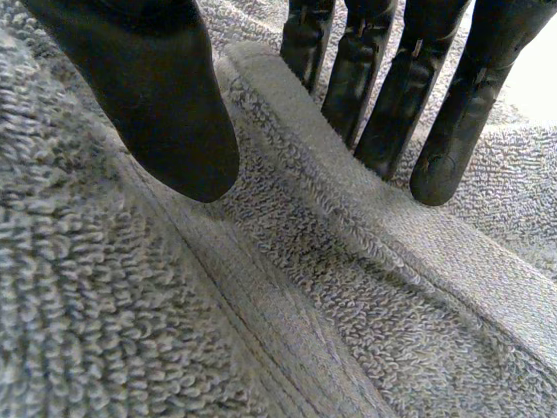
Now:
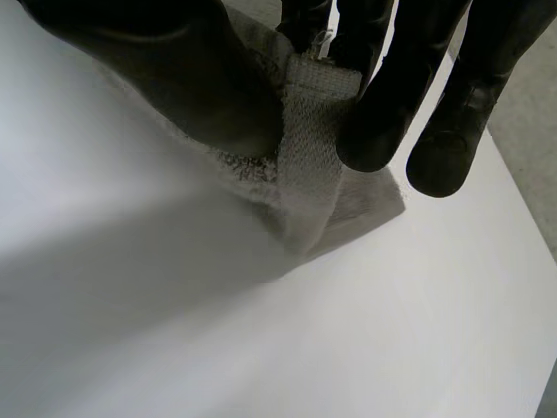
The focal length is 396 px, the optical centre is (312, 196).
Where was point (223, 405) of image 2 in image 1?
out of view
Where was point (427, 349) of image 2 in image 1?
out of view
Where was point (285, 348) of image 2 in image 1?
out of view
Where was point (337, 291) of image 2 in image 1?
out of view
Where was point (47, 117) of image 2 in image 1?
out of view
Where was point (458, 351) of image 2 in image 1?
out of view
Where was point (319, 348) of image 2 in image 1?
out of view
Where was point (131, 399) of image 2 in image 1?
out of view
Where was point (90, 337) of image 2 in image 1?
out of view
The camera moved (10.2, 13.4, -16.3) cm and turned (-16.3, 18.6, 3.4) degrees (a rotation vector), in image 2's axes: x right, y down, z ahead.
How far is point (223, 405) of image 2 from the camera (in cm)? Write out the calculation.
In image 1: out of view, so can't triangulate
Depth ≈ 24.6 cm
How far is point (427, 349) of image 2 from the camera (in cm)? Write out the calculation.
In image 1: out of view, so can't triangulate
Depth ≈ 39.0 cm
